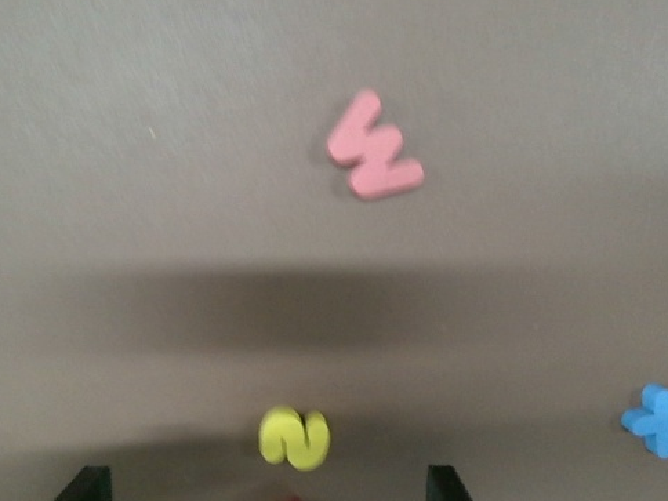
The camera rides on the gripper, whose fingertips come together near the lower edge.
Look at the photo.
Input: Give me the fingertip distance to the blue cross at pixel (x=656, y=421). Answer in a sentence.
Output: The straight-line distance between the gripper tips and the blue cross at pixel (x=656, y=421) is 0.161 metres.
